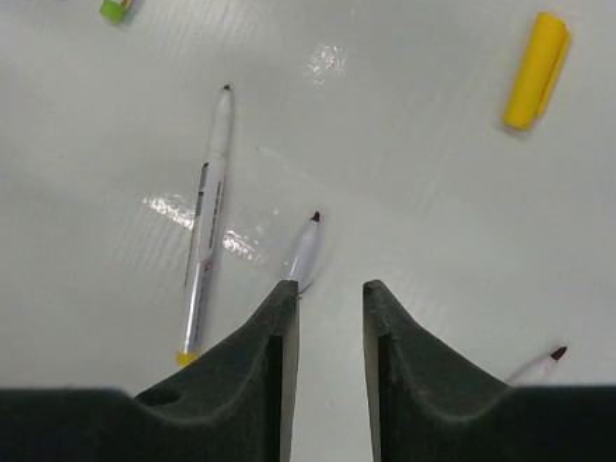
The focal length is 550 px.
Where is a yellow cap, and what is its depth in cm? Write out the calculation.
Position in the image: (550, 39)
Edges: (520, 128), (557, 18)
Size in pixels = sqrt((557 - 520)^2 + (128 - 18)^2) = 116 px
Real size: about 4.1 cm
Depth = focal length * real size / size in pixels = 550 * 4.1 / 116 = 19.4 cm
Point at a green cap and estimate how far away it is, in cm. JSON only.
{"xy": [115, 11], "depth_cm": 23.2}
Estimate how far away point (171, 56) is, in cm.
23.8
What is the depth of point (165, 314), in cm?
26.4
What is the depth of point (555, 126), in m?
0.213
